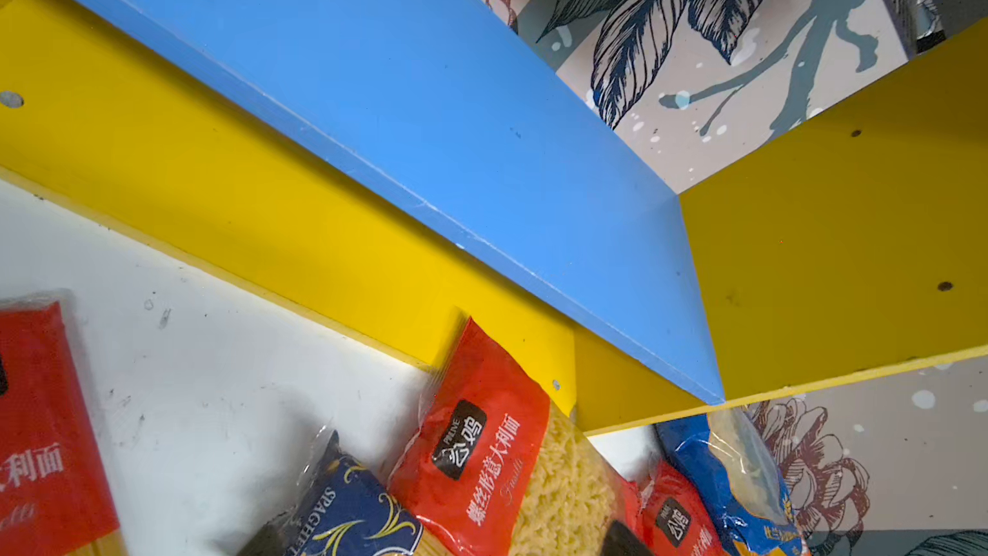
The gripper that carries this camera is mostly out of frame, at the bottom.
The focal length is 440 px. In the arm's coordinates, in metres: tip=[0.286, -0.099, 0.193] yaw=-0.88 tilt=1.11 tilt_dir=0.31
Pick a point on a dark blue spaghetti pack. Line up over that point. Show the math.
Dark blue spaghetti pack: pixel (359, 538)
Spot straight below the gripper: (216, 553)
Offset right in the picture ≈ 0.058 m
Offset up in the picture ≈ 0.006 m
Picture right, in the arm's axes = (cos(yaw), sin(yaw)) = (cos(-0.88), sin(-0.88)) = (0.637, -0.771)
Picture up, in the arm's axes = (-sin(yaw), cos(yaw)) = (0.771, 0.637)
Move = offset right * picture right + offset up * picture up = 0.058 * (0.637, -0.771) + 0.006 * (0.771, 0.637) = (0.042, -0.041) m
Goal = tip + move = (0.286, -0.099) + (0.042, -0.041) = (0.328, -0.140) m
Distance to move = sqrt(0.042^2 + (-0.041)^2) = 0.059 m
Already lined up (within 0.02 m)? 0.059 >= 0.02, so no
